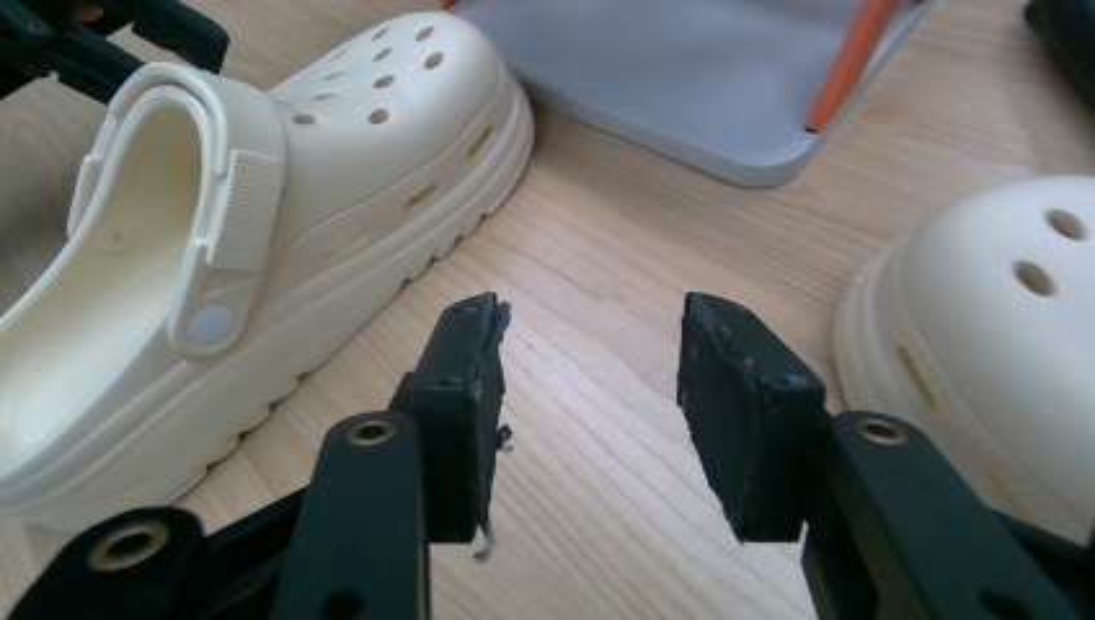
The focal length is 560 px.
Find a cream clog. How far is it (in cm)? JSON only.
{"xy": [267, 202], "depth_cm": 17.7}
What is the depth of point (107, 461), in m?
0.182
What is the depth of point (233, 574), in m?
0.064
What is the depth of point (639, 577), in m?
0.170
